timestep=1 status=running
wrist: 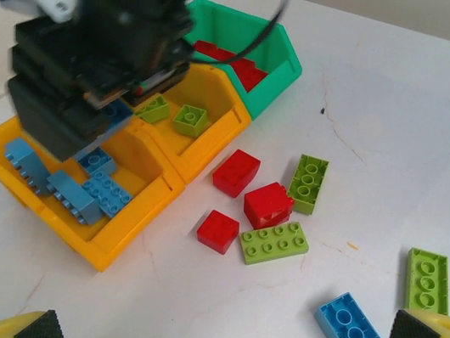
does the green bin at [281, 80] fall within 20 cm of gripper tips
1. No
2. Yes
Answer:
1
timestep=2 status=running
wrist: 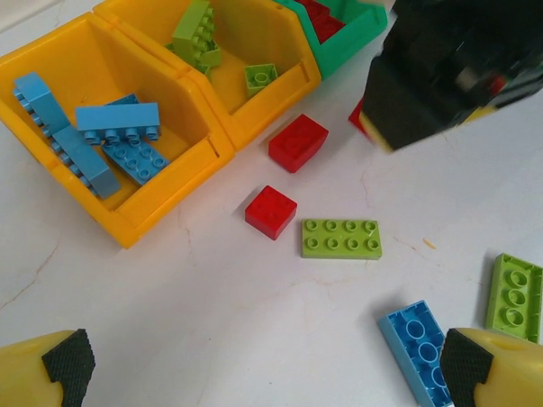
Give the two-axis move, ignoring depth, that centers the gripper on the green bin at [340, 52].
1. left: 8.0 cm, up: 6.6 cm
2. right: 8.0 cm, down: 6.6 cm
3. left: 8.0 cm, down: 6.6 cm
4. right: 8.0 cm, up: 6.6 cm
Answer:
4
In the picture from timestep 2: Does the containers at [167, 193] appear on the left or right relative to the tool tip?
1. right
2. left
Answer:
2
